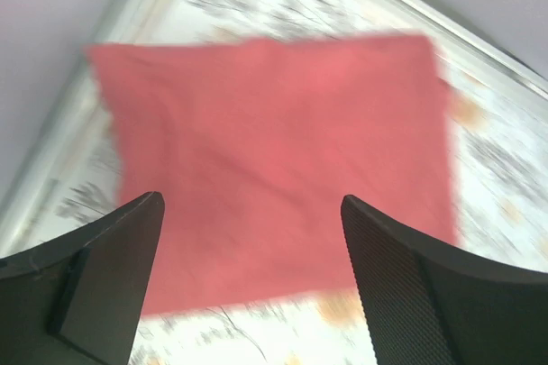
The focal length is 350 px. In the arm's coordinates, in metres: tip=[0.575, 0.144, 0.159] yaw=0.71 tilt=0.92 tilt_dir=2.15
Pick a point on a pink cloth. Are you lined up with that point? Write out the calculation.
Pink cloth: pixel (252, 134)
Going straight down, the gripper lands at: (224, 185)
Error right in the picture ≈ 0.022 m
Error up in the picture ≈ 0.041 m
Picture right, in the arm's axes = (cos(yaw), sin(yaw)) = (cos(0.71), sin(0.71)) = (0.758, 0.652)
Picture up, in the arm's axes = (-sin(yaw), cos(yaw)) = (-0.652, 0.758)
Move = error right · picture right + error up · picture up = 0.022 · (0.758, 0.652) + 0.041 · (-0.652, 0.758) = (-0.010, 0.045) m
Target = tip + move = (0.575, 0.144) + (-0.010, 0.045) = (0.565, 0.189) m
Length of the move = √((-0.010)² + 0.045²) = 0.046 m
Lined up (within 0.02 m)? 0.046 ≥ 0.02, so no
